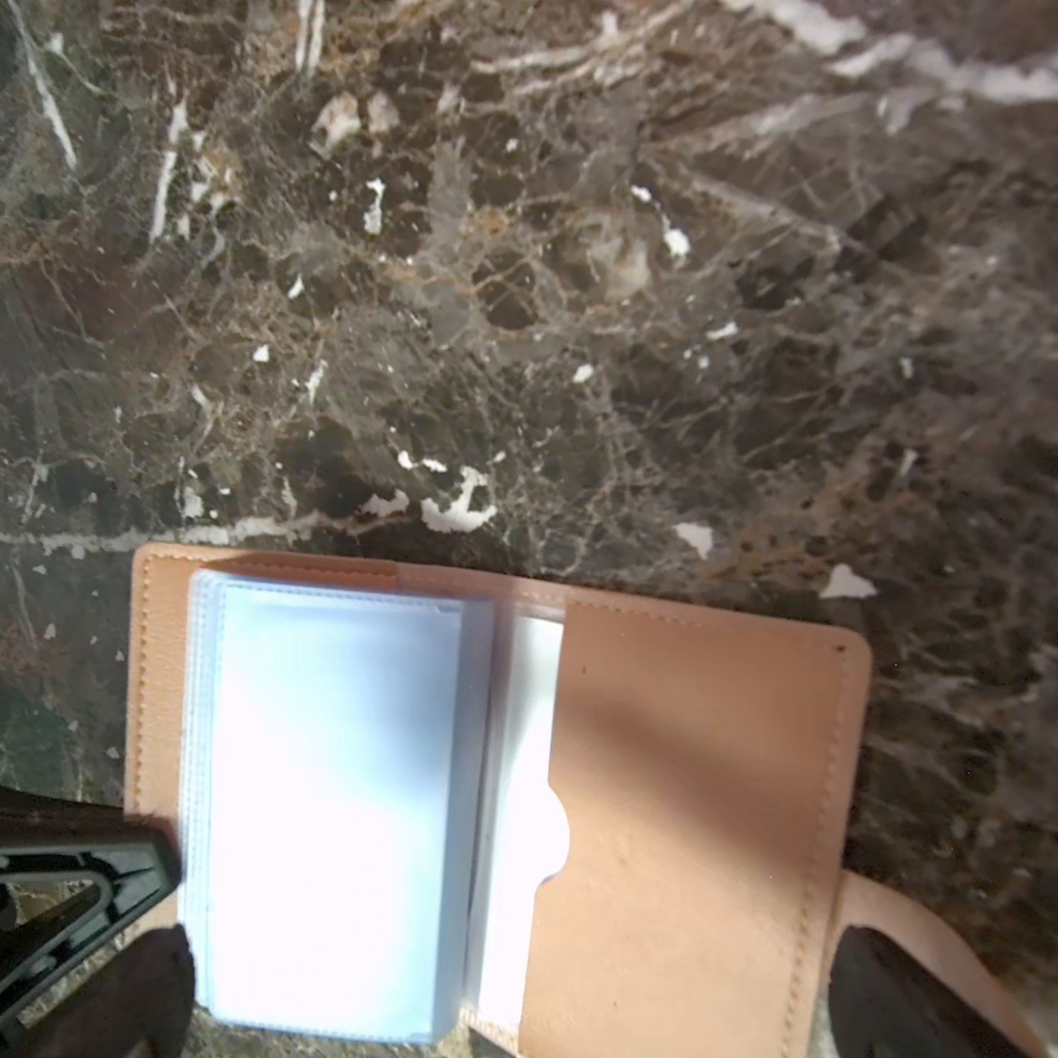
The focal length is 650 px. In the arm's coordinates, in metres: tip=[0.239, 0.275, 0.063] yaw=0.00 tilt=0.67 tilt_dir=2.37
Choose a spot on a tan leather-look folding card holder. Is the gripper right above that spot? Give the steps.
Tan leather-look folding card holder: at (701, 900)
Going straight down, the gripper lands at: (614, 852)
Error right in the picture ≈ 0.017 m
Error up in the picture ≈ -0.006 m
Picture right, in the arm's axes = (cos(yaw), sin(yaw)) = (cos(0.00), sin(0.00)) = (1.000, 0.000)
Picture up, in the arm's axes = (-sin(yaw), cos(yaw)) = (0.000, 1.000)
Move = error right × picture right + error up × picture up = 0.017 × (1.000, 0.000) + (-0.006) × (0.000, 1.000) = (0.017, -0.006) m
New position = tip + move = (0.239, 0.275) + (0.017, -0.006) = (0.256, 0.269) m
Distance to move = √(0.017² + (-0.006)²) = 0.018 m
Lined up (within 0.02 m)? 0.018 < 0.02, so yes
